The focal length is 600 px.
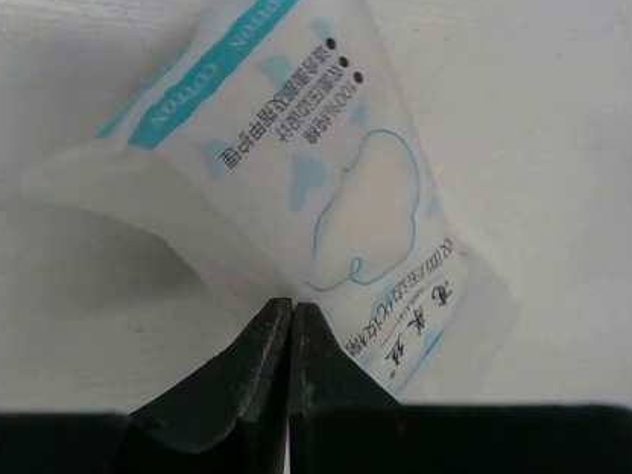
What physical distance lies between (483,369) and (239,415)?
0.208 m

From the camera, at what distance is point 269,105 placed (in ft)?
0.489

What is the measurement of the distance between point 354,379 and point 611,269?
0.750 feet

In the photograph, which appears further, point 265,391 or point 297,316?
point 297,316

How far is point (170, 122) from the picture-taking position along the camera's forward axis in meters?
0.145

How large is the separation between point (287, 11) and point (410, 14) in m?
0.065

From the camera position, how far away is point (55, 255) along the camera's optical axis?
17.8 cm

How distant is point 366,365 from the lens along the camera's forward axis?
0.170 meters

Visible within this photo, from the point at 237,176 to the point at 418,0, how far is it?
0.329 feet

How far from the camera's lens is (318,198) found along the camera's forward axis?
155mm

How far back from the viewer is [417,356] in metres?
0.185

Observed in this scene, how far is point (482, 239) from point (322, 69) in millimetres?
118

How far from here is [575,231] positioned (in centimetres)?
26.1

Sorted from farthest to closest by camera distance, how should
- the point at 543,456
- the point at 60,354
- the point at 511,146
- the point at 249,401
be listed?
the point at 511,146 → the point at 60,354 → the point at 249,401 → the point at 543,456

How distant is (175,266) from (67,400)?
56 mm

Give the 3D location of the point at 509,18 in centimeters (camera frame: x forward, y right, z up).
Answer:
(21.7, 7.1, 8.0)

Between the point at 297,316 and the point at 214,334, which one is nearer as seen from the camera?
the point at 297,316

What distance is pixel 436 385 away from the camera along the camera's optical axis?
0.254m

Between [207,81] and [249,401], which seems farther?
[207,81]

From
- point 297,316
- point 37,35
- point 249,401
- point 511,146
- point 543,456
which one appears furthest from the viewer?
point 511,146

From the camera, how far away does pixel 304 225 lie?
6.08 inches

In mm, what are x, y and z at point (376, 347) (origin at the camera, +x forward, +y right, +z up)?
(173, 17, -32)

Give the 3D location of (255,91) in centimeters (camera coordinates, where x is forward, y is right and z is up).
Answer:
(14.8, -1.5, 3.6)
